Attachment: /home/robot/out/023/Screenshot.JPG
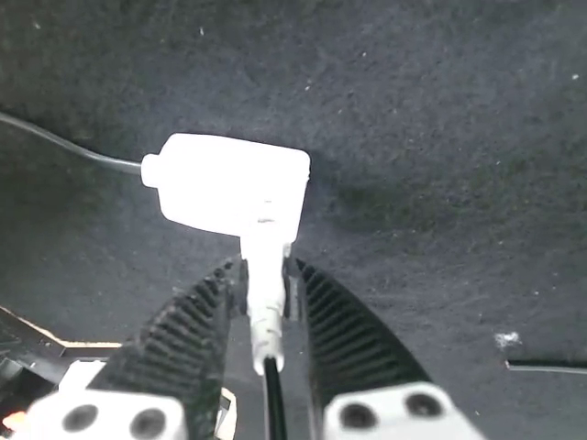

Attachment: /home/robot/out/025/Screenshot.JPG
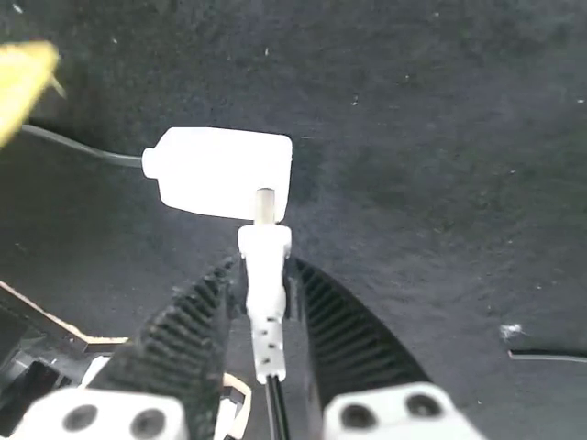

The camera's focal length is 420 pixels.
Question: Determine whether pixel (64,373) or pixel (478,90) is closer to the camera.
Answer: Pixel (478,90).

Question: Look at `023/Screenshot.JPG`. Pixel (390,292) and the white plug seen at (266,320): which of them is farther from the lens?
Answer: Pixel (390,292).

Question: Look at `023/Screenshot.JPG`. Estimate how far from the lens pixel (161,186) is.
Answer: ~14.5 cm.

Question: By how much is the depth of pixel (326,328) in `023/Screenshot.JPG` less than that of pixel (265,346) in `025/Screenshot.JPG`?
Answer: 2.4 cm.

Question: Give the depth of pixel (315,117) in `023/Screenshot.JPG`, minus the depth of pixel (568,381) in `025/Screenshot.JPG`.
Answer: -9.2 cm.

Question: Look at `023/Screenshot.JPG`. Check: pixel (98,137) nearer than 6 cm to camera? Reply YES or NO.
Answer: NO.

